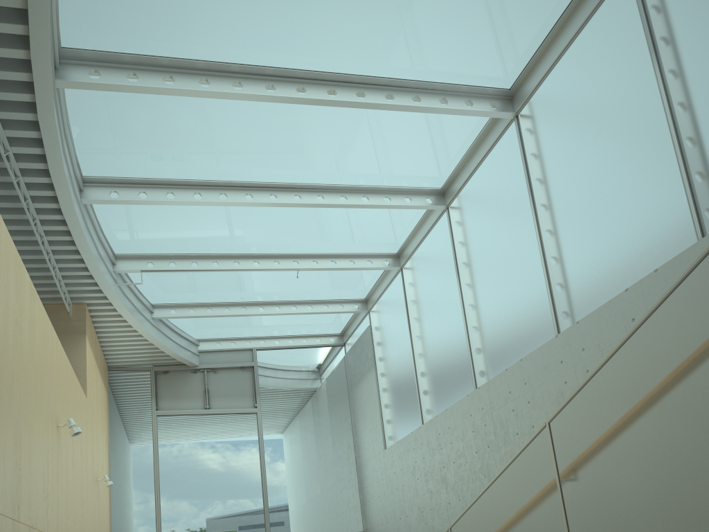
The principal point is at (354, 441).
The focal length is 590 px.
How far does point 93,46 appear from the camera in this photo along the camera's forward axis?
4.88 meters

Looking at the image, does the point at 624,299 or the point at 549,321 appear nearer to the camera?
the point at 624,299

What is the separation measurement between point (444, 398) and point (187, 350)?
5550mm

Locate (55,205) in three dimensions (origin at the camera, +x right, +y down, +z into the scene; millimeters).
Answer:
(-3090, -2448, 6084)

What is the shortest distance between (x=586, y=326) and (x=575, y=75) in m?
2.30

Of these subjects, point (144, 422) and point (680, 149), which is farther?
point (144, 422)

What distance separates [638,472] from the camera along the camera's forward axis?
109 inches

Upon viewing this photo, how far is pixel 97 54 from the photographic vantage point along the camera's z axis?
16.3 feet

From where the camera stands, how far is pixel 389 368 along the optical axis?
1018cm

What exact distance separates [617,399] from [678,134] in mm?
2762

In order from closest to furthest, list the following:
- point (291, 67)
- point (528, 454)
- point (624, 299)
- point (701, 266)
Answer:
point (701, 266)
point (528, 454)
point (624, 299)
point (291, 67)

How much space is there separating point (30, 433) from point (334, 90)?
4.22 meters

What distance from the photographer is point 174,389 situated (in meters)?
11.5

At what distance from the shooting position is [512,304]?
21.3ft

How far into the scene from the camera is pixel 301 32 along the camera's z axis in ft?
16.7

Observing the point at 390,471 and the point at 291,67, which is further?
the point at 390,471

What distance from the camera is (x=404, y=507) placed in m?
9.72

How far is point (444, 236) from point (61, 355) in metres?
5.05

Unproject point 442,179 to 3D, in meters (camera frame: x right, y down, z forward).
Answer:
(1.13, -3.40, 7.62)

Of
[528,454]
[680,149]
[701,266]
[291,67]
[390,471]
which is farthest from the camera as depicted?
[390,471]

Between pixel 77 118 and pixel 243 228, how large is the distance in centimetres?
263

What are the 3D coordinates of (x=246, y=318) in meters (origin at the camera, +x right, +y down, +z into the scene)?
(-2.03, -2.32, 11.08)

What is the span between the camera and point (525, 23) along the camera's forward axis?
5.40m
